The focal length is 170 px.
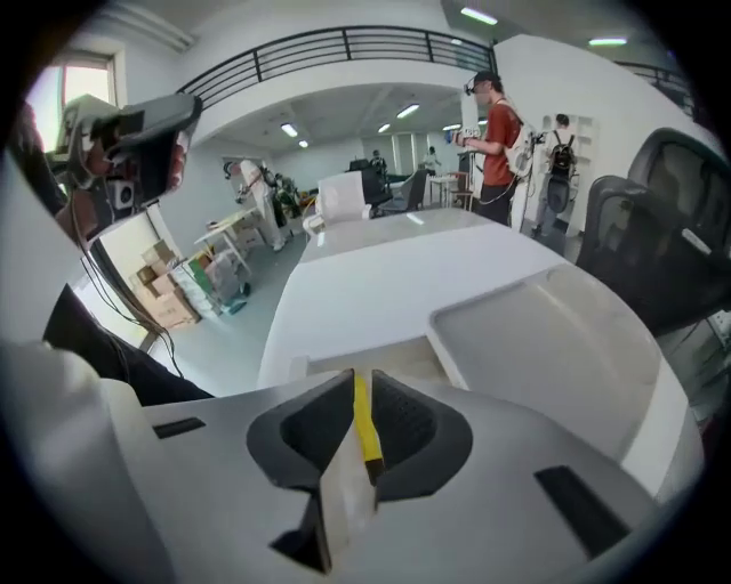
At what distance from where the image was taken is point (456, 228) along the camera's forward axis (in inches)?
19.41

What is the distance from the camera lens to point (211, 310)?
1679 millimetres

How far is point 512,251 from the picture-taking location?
1.192ft

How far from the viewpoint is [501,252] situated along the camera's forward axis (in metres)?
0.364

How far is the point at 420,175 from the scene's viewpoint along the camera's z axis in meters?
1.526

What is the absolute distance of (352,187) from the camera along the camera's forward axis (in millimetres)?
1334

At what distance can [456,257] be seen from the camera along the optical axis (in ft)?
1.221

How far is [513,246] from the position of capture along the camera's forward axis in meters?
0.378
